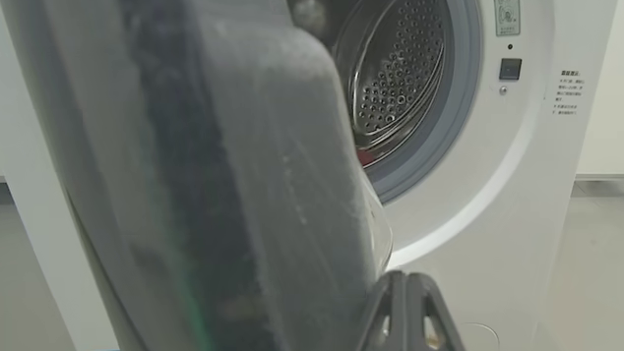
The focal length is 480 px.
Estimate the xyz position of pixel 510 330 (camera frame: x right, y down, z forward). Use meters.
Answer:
(0.273, 0.215, 0.613)

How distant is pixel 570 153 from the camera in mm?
488

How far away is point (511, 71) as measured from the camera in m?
0.47

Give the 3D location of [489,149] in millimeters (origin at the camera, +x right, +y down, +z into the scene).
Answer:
(193, -29, 505)

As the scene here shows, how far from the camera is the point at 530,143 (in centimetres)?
48.5

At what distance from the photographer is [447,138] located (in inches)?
19.84

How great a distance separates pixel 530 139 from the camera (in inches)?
19.00

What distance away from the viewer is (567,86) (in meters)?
0.46

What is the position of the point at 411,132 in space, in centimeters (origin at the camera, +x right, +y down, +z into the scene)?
(10.9, -4.7, 51.9)

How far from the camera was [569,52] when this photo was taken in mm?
448

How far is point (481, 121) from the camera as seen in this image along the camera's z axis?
1.621 ft

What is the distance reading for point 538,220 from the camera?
0.53 meters
